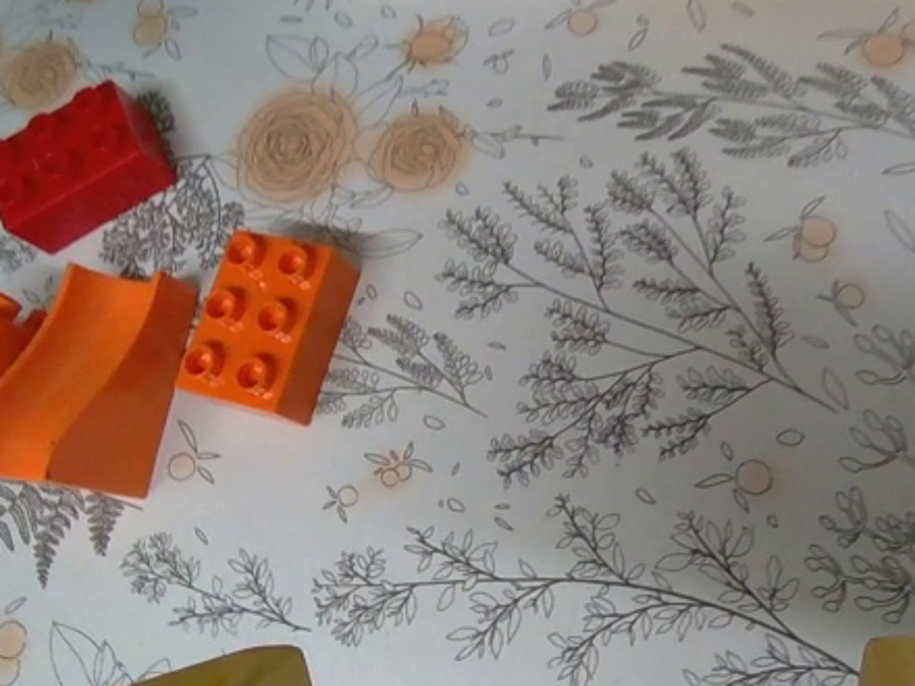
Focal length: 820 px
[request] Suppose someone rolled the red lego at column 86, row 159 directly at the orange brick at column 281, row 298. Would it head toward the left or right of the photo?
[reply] right
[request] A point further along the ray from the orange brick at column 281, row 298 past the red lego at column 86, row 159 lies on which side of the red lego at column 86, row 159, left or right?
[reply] left
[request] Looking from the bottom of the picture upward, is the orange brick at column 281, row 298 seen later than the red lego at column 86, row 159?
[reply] no
